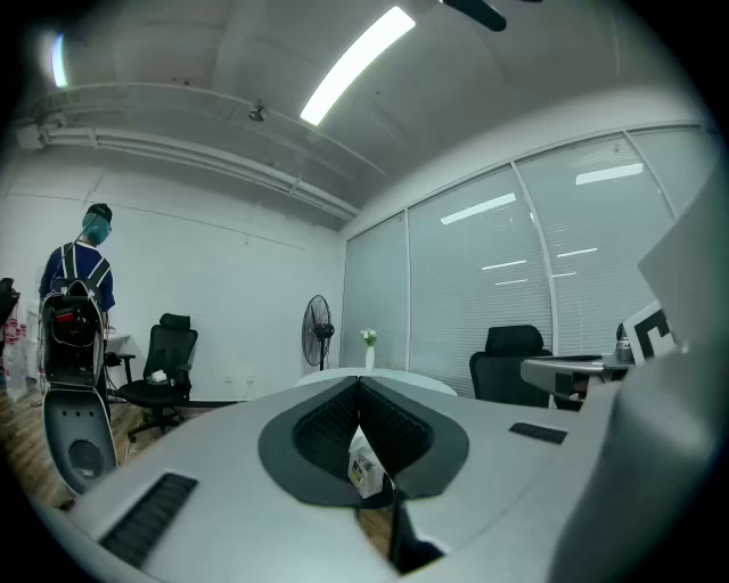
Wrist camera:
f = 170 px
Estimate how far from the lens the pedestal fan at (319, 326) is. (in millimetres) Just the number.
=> 1776
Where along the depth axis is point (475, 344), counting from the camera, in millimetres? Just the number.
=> 1088
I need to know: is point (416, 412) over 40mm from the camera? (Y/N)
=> Y
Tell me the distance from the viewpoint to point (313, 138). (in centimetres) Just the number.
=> 190.9
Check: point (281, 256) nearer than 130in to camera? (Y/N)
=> Y
